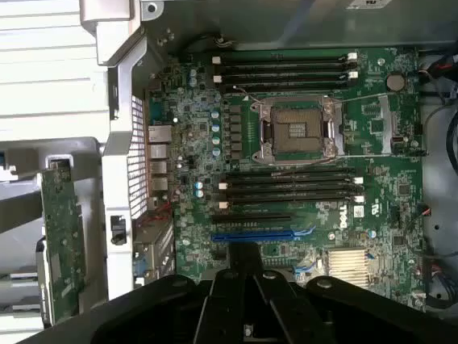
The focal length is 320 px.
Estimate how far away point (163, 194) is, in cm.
34.7
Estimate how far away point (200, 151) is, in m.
0.356
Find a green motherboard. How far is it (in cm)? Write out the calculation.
Position in the image: (356, 219)
Edge pixels: (169, 184), (422, 178)
Span in the image = √((422 − 169)² + (184 − 178)²) = 253 px
Real span ≈ 28.4 cm
Distance from the camera = focal length × real span ÷ span in the image = 320 × 28.4 ÷ 253 = 35.9 cm
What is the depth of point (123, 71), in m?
0.223
